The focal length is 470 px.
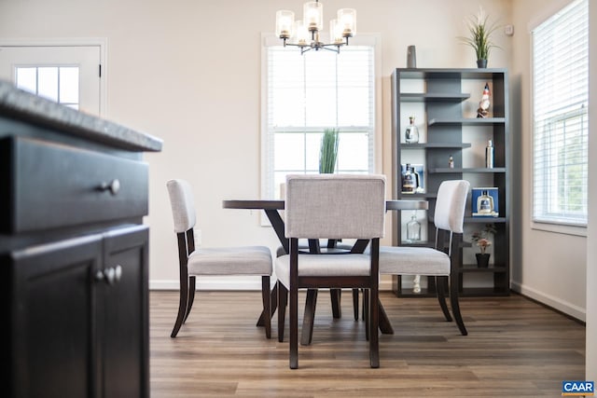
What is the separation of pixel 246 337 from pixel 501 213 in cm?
249

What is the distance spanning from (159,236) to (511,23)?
369 cm

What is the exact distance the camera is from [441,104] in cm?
418

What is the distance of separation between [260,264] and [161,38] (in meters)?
2.53

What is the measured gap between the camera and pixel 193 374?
216 centimetres

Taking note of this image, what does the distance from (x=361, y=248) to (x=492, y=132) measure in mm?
2145

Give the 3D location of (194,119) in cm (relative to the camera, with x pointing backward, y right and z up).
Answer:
(-420, -93, 71)

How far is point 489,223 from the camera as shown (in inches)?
164

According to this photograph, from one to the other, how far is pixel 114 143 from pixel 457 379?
1.80 meters

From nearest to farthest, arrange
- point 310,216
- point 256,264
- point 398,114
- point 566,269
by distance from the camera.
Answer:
point 310,216
point 256,264
point 566,269
point 398,114

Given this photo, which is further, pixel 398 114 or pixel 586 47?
pixel 398 114

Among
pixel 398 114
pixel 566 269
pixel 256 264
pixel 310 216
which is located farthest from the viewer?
pixel 398 114

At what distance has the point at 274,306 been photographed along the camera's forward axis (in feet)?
9.91

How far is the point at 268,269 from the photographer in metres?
2.74

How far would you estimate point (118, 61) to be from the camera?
13.7ft

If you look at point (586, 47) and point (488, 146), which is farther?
point (488, 146)

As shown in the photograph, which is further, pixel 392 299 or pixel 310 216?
pixel 392 299

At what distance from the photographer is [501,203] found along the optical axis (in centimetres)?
402

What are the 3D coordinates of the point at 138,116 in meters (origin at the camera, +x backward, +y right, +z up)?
(-4.20, -1.43, 0.73)

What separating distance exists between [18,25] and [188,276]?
3073mm

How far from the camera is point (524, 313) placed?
3.33 metres

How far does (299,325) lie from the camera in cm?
297

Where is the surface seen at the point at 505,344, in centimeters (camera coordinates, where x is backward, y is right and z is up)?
(-261, 115, -81)
